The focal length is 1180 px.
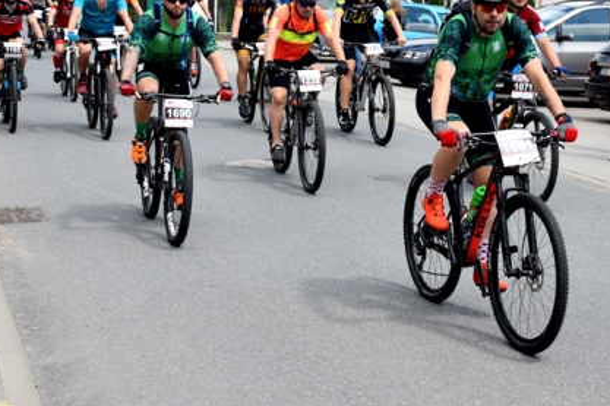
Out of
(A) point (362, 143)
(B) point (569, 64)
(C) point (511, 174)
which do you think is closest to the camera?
(C) point (511, 174)

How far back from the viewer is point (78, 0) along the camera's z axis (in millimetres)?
14563

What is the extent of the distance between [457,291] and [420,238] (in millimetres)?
562

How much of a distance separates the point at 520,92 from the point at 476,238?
15.6 feet

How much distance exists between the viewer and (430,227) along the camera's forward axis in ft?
21.5

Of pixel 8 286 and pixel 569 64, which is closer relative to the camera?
pixel 8 286

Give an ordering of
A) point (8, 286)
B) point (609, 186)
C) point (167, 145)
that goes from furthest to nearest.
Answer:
point (609, 186)
point (167, 145)
point (8, 286)

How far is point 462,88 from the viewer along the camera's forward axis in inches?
256

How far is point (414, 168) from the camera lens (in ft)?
39.8

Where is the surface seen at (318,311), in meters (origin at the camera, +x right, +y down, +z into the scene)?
(0.07, 0.60, 6.58)

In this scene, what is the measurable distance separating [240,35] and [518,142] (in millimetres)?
9940

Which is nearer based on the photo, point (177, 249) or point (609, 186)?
point (177, 249)

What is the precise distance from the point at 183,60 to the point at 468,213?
3510 mm

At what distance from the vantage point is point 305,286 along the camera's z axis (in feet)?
23.4

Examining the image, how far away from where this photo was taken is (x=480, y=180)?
248 inches

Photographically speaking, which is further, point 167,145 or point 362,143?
point 362,143

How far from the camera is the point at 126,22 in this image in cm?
1456

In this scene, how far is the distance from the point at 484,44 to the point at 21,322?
9.48 ft

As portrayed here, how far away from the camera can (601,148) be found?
14.5m

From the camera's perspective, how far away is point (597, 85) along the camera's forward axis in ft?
57.8

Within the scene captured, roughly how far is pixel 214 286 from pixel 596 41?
48.6 feet

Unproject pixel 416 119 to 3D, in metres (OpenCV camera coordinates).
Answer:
(1.64, -1.24, 17.32)

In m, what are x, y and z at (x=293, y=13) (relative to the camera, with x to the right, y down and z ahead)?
(-0.11, -1.85, 11.51)
